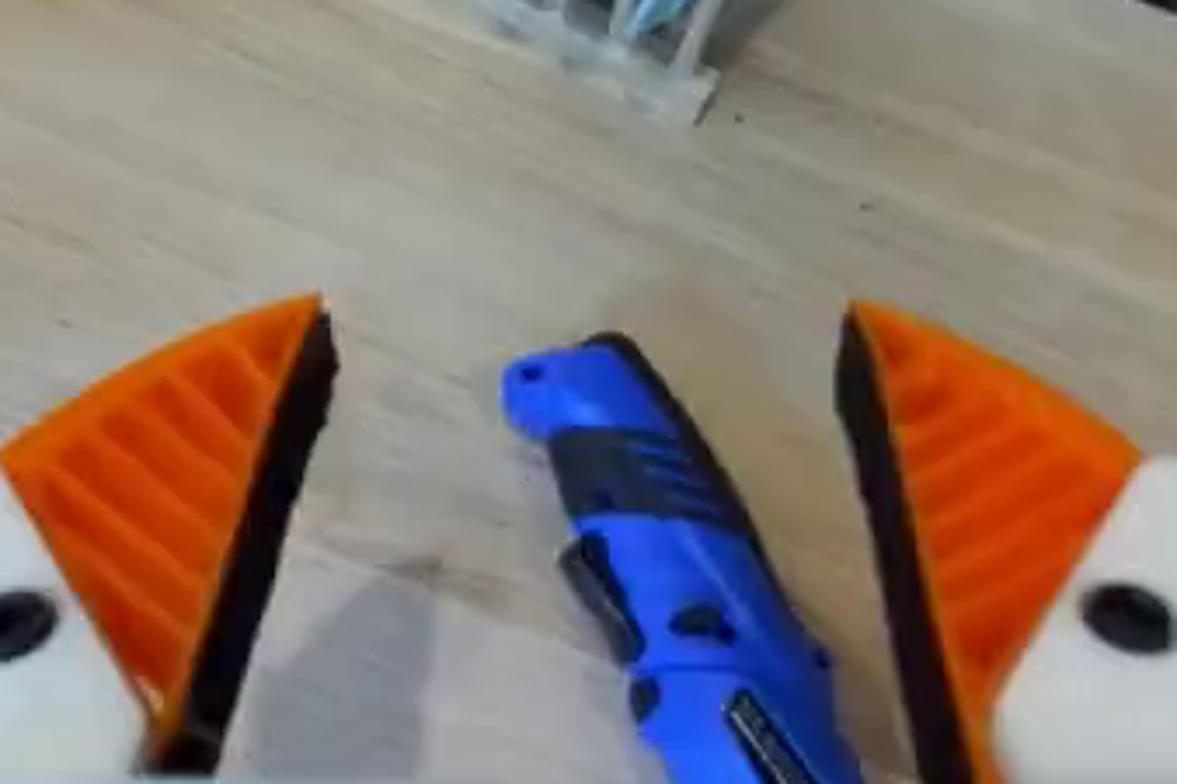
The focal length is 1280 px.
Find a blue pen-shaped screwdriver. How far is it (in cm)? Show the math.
Location: (670, 573)
Opposite edges: (633, 701), (799, 621)
Span in pixels = √((799 - 633)² + (701 - 621)²) = 184 px
True span ≈ 4.9 cm
Distance from the camera = focal length · true span / span in pixels = 1280 · 4.9 / 184 = 34.1 cm
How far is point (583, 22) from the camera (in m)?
0.442
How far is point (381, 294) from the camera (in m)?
0.404
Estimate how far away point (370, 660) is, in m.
0.355
